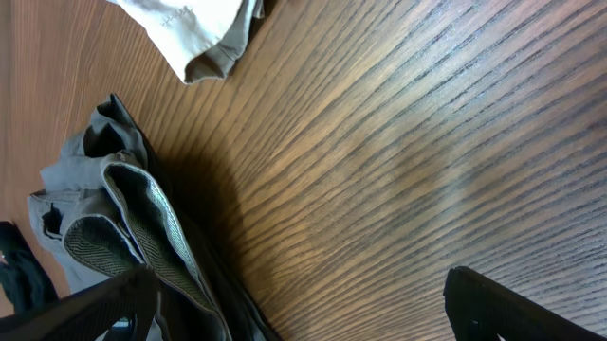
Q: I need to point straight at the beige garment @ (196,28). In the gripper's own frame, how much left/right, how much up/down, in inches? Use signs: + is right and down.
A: (-2.3, -2.8)
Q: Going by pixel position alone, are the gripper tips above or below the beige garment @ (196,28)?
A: below
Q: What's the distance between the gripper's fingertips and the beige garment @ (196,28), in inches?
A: 5.7
